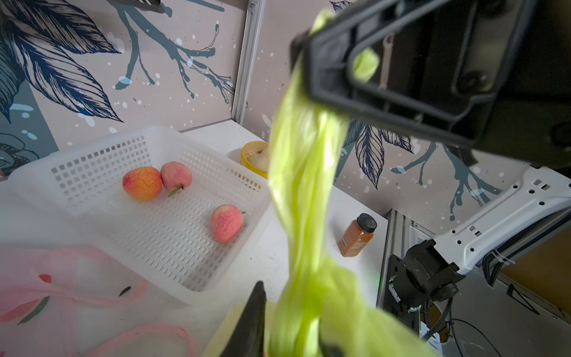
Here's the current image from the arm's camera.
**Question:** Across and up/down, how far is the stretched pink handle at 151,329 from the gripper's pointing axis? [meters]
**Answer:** left: 0.189 meters / down: 0.225 meters

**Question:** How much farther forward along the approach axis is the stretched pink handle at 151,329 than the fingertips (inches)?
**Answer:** ~3.9 inches

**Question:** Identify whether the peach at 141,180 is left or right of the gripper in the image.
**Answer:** left

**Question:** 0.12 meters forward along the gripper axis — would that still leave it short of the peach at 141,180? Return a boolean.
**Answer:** true

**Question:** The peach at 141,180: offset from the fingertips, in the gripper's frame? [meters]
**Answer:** left: 0.281 meters / down: 0.100 meters / forward: 0.286 meters

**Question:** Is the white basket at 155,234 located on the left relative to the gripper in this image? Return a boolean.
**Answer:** true

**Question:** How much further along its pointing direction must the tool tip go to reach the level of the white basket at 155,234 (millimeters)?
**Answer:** ~231 millimeters

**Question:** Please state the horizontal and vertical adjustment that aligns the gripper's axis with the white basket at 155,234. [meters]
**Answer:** left: 0.245 meters / down: 0.181 meters

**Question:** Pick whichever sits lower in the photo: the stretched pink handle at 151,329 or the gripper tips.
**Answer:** the stretched pink handle at 151,329

